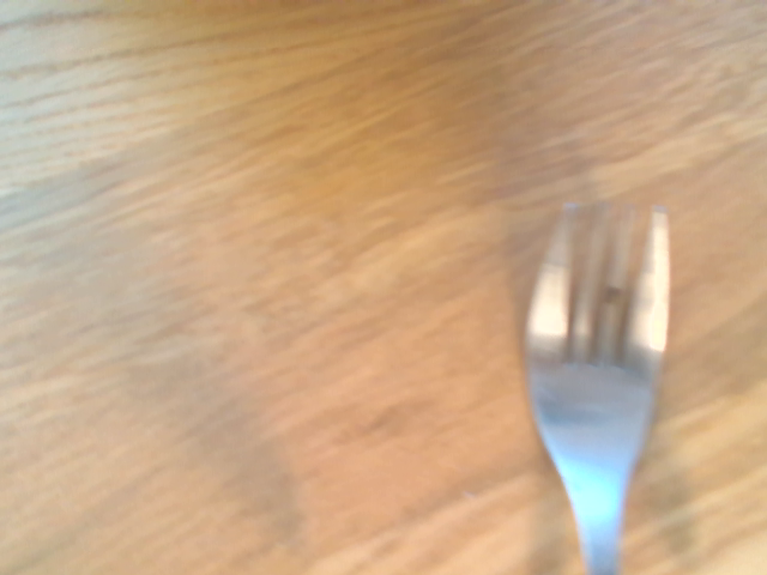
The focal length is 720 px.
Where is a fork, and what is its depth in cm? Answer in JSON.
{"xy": [592, 359], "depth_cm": 20.0}
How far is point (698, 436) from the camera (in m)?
0.200
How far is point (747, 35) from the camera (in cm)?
21.0
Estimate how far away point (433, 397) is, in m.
0.198
